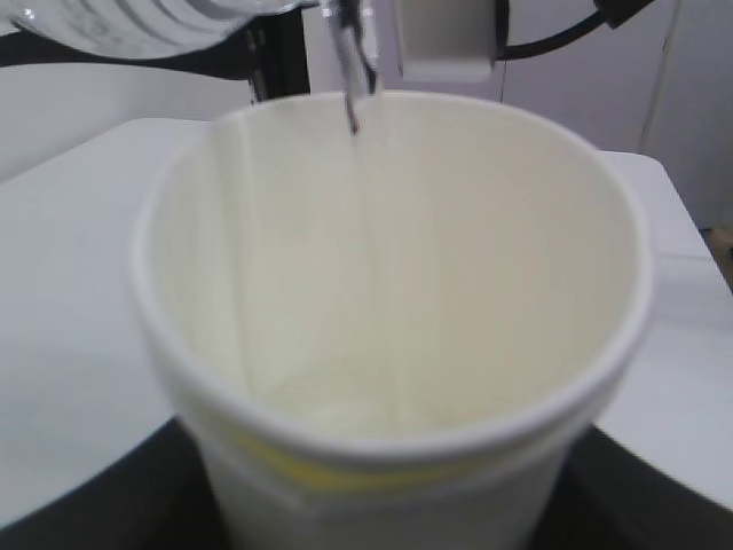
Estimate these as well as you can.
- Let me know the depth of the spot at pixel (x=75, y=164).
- Approximately 53.0 centimeters.
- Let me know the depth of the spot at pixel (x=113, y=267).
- Approximately 37.1 centimeters.
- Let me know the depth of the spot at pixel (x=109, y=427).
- Approximately 25.3 centimeters.
